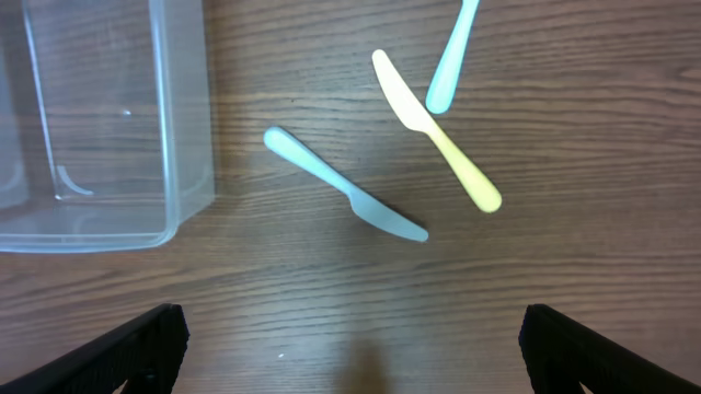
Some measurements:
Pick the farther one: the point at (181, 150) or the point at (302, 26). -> the point at (302, 26)
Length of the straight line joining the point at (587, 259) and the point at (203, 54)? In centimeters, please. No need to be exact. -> about 39 cm
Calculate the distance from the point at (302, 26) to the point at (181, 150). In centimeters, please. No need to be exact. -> about 15 cm
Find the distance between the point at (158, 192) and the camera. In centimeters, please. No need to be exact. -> about 34 cm
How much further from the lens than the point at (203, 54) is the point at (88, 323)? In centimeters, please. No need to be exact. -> about 6 cm
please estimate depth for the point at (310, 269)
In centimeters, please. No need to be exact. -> about 35 cm
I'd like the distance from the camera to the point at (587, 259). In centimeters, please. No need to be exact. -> about 33 cm
